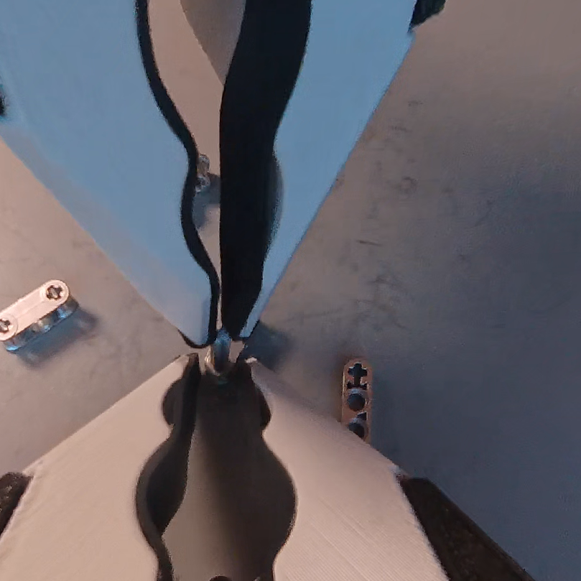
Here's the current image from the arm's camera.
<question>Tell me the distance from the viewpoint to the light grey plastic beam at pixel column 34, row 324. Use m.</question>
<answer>around 0.149 meters</answer>
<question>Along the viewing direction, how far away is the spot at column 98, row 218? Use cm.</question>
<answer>around 9.3 centimeters</answer>
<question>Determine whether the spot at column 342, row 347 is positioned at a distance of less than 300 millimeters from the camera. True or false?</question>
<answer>true</answer>
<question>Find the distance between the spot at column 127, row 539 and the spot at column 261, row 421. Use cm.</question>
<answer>around 4.6 centimeters</answer>
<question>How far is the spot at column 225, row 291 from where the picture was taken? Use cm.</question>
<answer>around 12.6 centimeters</answer>
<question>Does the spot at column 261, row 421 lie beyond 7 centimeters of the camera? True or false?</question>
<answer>true</answer>
